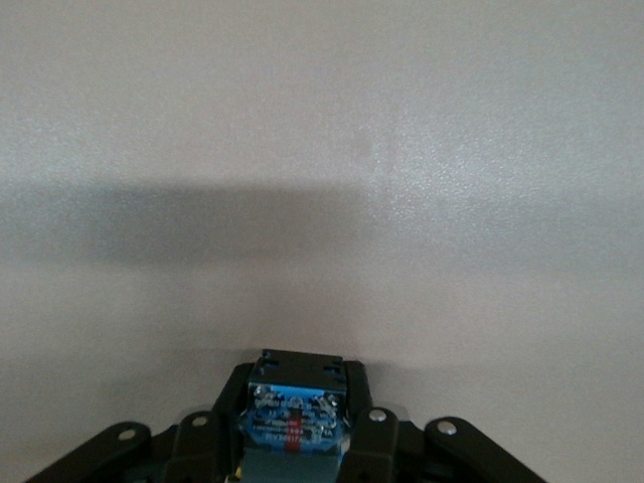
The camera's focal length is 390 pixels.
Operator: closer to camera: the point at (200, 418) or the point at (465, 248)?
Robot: The point at (200, 418).
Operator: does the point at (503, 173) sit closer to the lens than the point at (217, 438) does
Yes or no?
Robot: No.
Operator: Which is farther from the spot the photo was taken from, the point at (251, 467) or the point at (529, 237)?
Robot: The point at (529, 237).
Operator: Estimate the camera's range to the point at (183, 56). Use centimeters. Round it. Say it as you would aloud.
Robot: Fourteen centimetres.
